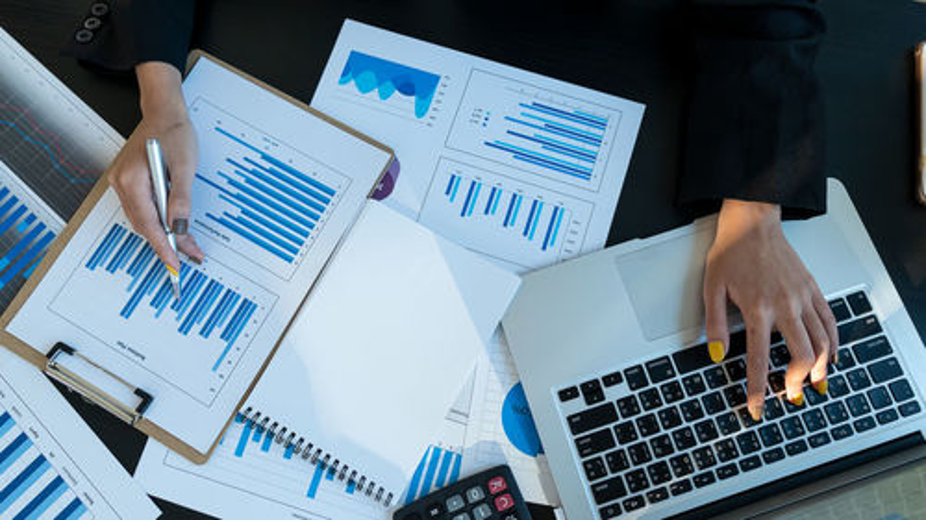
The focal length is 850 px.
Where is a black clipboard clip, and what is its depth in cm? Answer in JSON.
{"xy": [93, 389], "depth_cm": 76.0}
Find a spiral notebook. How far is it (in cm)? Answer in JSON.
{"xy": [380, 350], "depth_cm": 77.2}
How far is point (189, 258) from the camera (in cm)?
79.4
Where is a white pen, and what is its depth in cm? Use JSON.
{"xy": [162, 202], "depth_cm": 77.4}
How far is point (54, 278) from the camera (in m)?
0.779
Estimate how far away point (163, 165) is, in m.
0.781
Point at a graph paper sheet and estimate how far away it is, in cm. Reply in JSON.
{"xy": [239, 276], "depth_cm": 79.4}
